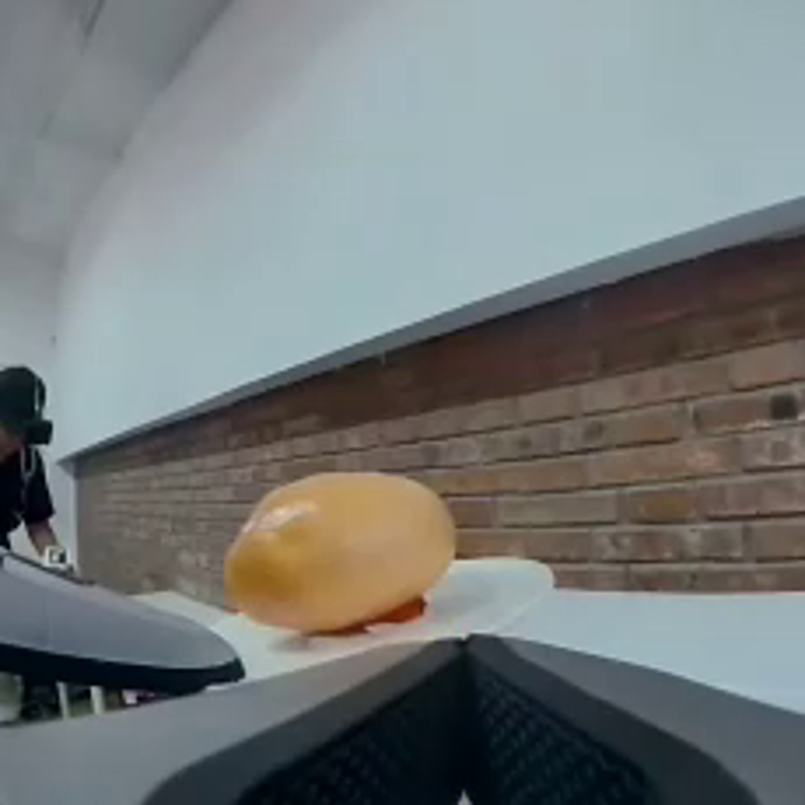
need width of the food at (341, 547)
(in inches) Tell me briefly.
For the food at (341, 547), the width is 2.3 in.
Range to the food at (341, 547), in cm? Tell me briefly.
The estimated depth of the food at (341, 547) from the camera is 18.2 cm.
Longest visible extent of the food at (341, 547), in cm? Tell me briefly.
At full length, the food at (341, 547) measures close to 9.0 cm.
